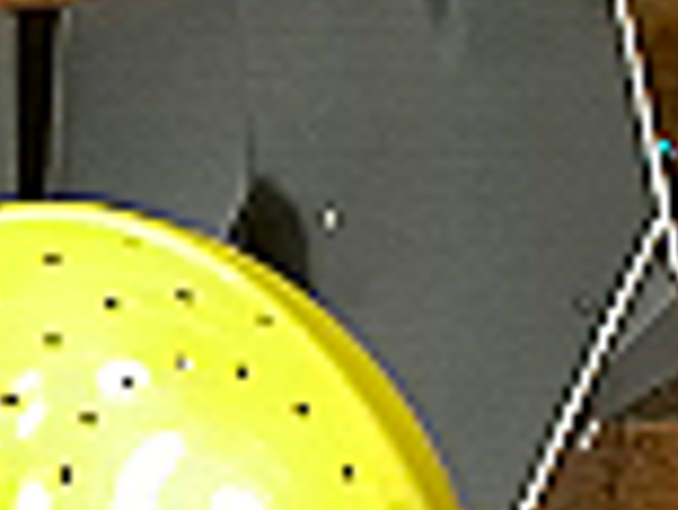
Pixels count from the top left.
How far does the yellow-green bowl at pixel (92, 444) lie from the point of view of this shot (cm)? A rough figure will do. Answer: The yellow-green bowl at pixel (92, 444) has a depth from the camera of 15 cm.
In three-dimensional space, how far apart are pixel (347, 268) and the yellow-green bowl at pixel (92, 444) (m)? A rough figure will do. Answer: The estimated distance from the yellow-green bowl at pixel (92, 444) to pixel (347, 268) is 0.31 m.
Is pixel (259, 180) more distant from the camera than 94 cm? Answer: No
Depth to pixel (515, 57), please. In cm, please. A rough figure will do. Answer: Seen from the camera, pixel (515, 57) lies at a depth of 44 cm.
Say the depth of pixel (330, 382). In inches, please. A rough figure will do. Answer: The depth of pixel (330, 382) is 5 in.
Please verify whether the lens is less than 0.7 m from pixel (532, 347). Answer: Yes
